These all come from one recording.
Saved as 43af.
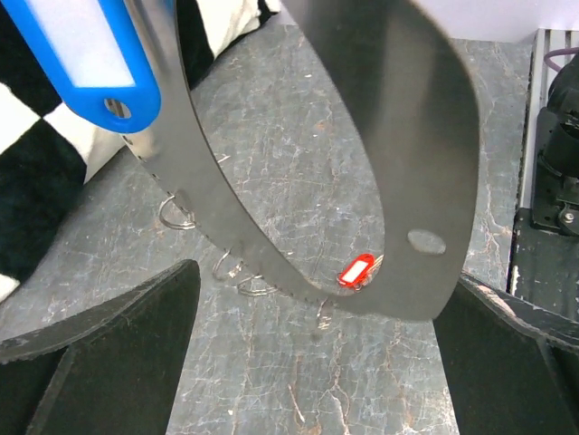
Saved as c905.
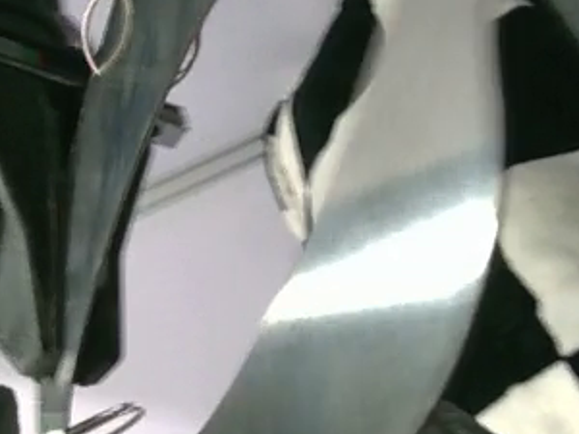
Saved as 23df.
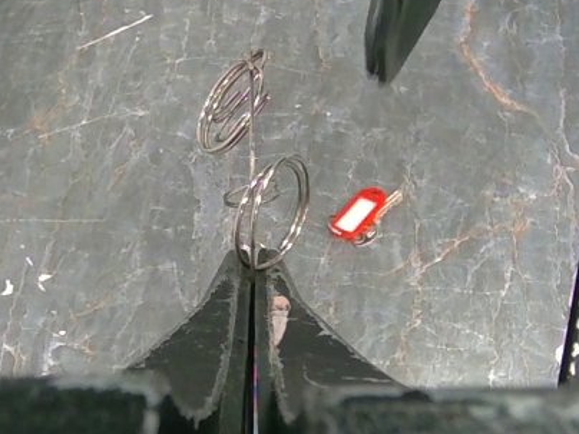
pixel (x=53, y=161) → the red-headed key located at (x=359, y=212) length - 22.9cm.
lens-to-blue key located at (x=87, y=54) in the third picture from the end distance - 8.6cm.
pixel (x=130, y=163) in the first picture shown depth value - 57.3cm.
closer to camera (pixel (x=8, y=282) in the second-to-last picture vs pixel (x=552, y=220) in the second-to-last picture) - Pixel (x=8, y=282) in the second-to-last picture.
